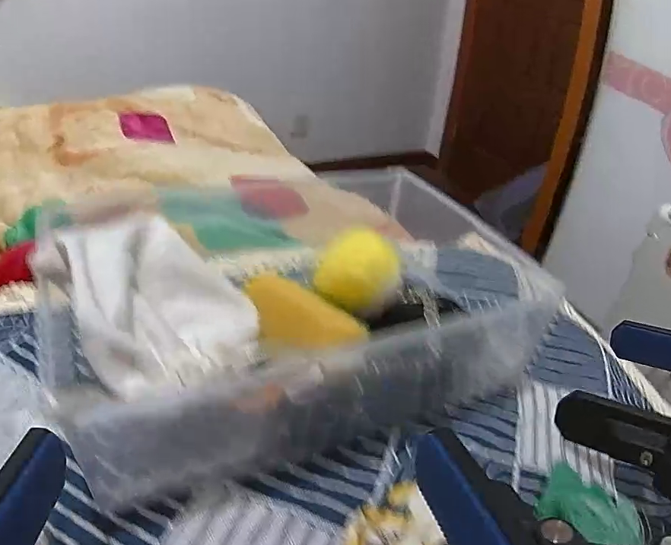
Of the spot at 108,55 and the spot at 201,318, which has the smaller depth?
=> The spot at 201,318.
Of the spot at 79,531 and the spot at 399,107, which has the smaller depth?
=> The spot at 79,531.
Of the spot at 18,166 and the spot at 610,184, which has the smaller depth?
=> The spot at 18,166.
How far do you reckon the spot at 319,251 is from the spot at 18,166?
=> Around 0.478 meters.
